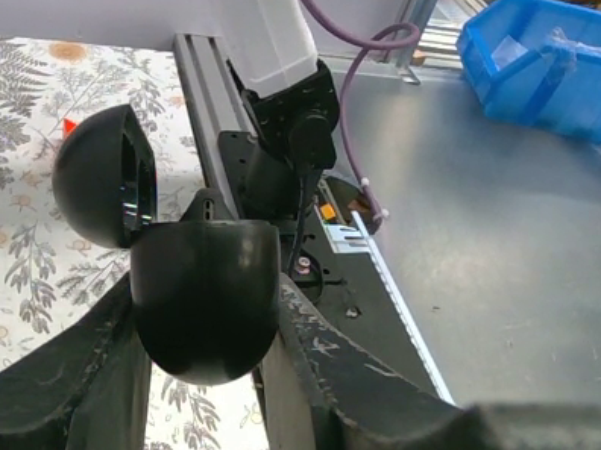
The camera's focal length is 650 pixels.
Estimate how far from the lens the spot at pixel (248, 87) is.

0.455 m

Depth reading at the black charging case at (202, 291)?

0.094 m

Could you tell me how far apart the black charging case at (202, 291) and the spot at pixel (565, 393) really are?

0.492 m

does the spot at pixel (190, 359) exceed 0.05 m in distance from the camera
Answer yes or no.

yes

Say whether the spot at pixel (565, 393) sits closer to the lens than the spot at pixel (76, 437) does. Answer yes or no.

no

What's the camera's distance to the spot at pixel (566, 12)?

0.871 m

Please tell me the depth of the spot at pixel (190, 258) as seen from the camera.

0.095 m

